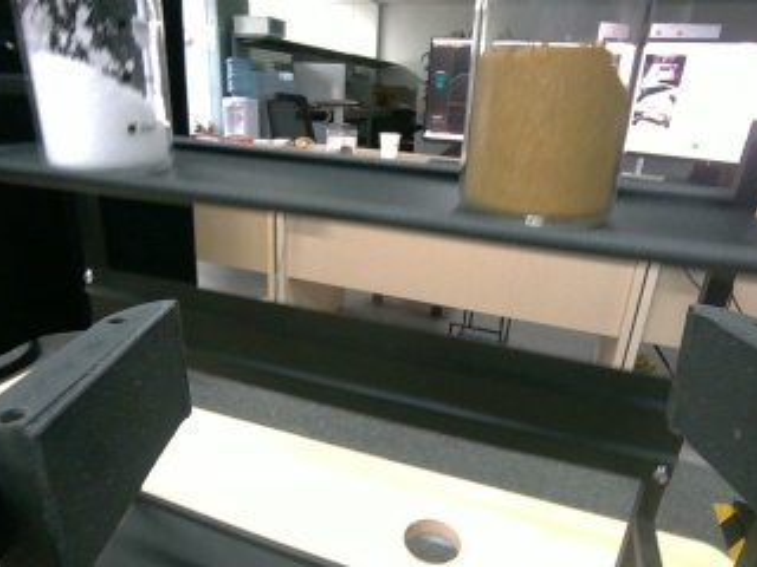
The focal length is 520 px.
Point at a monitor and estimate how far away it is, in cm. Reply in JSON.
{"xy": [450, 55], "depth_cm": 193.7}
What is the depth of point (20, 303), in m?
1.51
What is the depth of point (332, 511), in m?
0.40
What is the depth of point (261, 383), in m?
0.31
